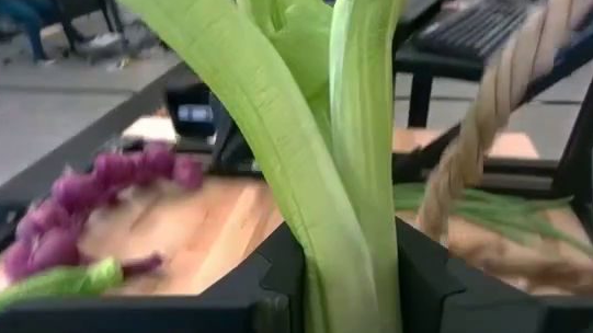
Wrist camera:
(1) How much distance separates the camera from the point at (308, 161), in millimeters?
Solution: The point at (308, 161) is at a depth of 78 millimeters.
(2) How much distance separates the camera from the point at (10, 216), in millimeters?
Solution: The point at (10, 216) is at a depth of 503 millimeters.
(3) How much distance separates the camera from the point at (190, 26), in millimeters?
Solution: The point at (190, 26) is at a depth of 75 millimeters.
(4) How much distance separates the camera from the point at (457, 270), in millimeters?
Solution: The point at (457, 270) is at a depth of 66 millimeters.
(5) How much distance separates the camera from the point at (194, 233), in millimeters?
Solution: The point at (194, 233) is at a depth of 472 millimeters.
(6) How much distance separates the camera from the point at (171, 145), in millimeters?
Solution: The point at (171, 145) is at a depth of 639 millimeters.
